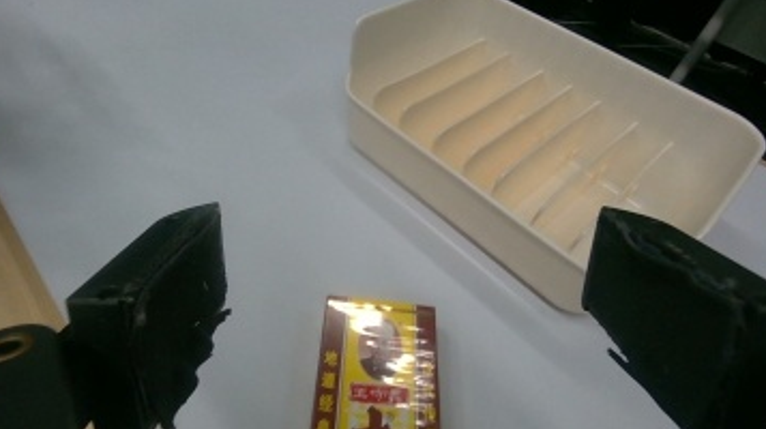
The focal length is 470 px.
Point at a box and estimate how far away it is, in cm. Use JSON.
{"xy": [376, 415], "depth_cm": 21.0}
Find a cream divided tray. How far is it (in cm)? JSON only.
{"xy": [533, 159], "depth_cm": 29.3}
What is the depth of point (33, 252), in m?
0.275
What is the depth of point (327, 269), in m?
0.288
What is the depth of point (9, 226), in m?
0.285
